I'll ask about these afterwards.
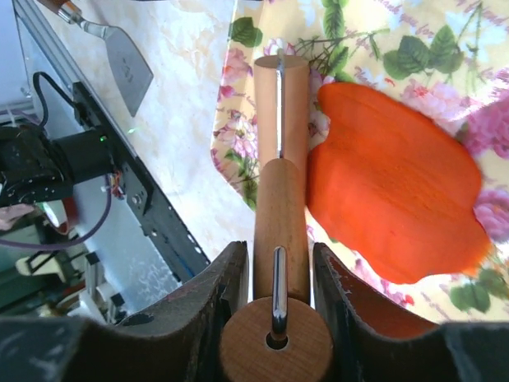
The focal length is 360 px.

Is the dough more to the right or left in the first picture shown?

right

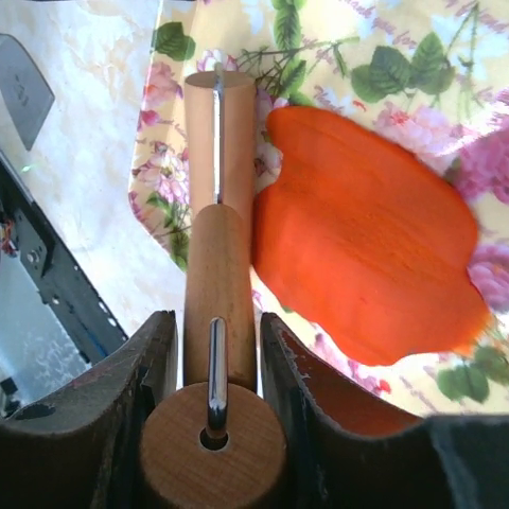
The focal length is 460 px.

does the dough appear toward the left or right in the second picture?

right

